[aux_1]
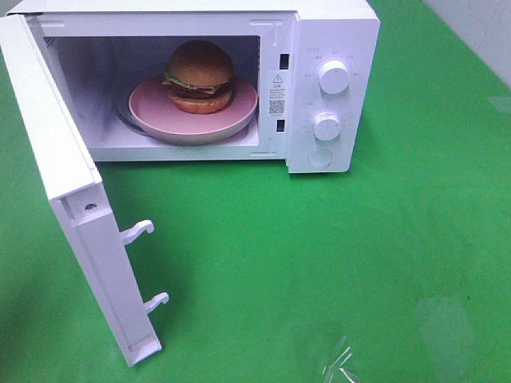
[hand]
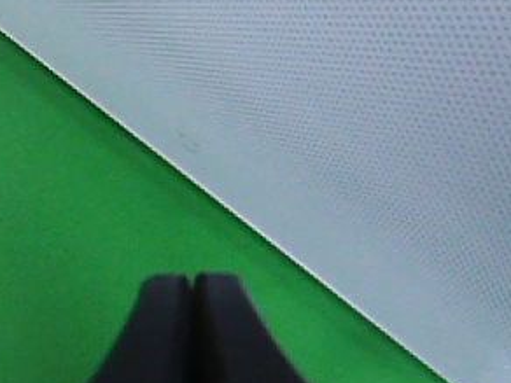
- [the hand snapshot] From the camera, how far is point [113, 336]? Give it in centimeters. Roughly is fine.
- 29cm
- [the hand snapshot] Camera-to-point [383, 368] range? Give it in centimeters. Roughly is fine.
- 30cm
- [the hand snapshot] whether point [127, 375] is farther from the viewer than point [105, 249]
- no
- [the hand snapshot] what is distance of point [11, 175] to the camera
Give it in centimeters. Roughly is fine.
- 31cm
